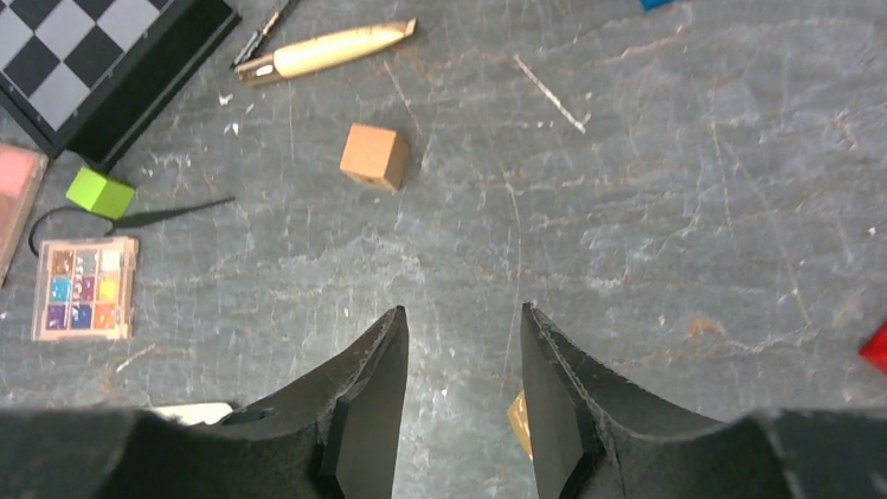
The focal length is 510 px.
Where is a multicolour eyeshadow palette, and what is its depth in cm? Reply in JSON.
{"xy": [85, 266], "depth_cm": 35.7}
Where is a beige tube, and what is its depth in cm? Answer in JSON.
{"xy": [340, 46], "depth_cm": 33.8}
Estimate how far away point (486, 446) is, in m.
0.298
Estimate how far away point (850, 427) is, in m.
0.033
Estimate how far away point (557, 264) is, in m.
0.307
